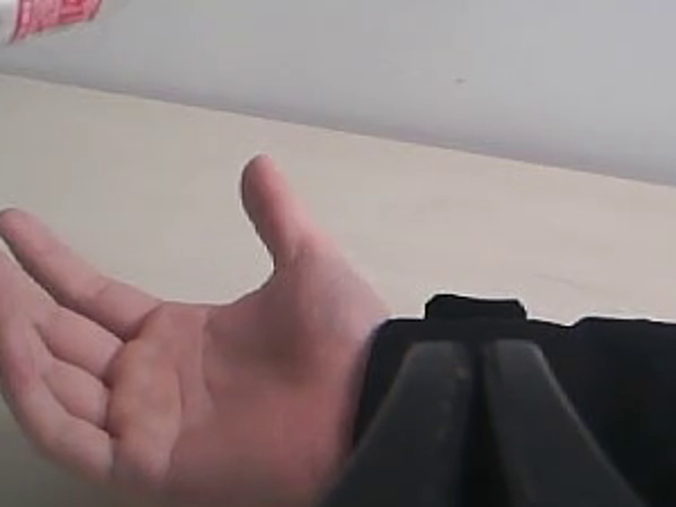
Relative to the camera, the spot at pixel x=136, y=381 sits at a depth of 35.5 cm.
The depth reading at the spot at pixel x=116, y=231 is 60.5 cm.
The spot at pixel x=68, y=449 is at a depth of 33.9 cm.
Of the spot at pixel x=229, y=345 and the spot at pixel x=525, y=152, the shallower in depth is the spot at pixel x=229, y=345.
